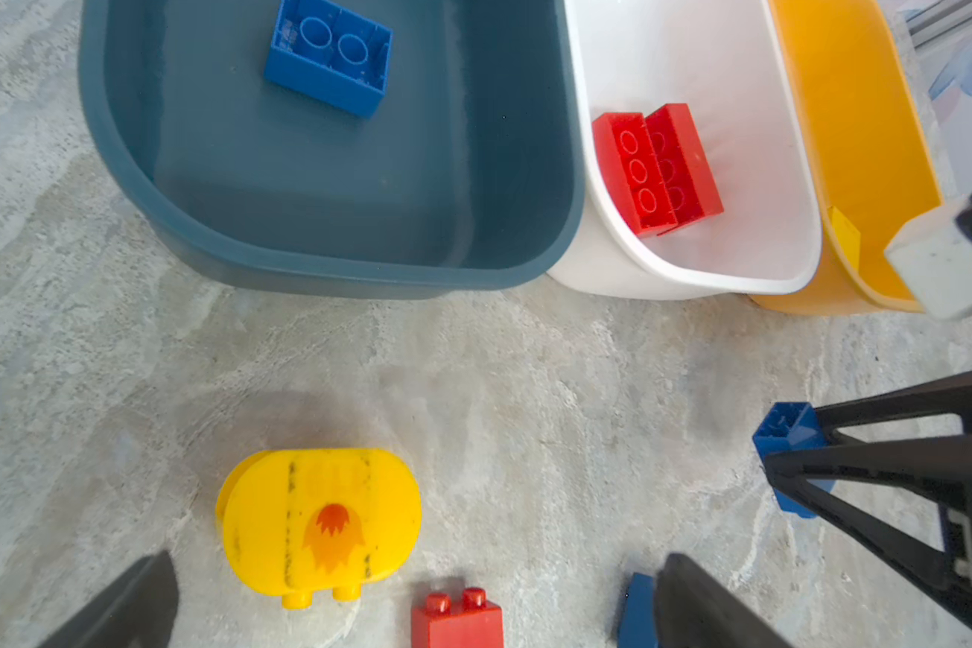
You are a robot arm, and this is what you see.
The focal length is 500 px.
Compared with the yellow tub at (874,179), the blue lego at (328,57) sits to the left in the photo.
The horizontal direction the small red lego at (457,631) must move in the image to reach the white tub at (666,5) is right.
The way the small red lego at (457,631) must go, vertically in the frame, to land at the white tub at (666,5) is up.
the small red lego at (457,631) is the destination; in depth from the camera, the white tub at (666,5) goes closer
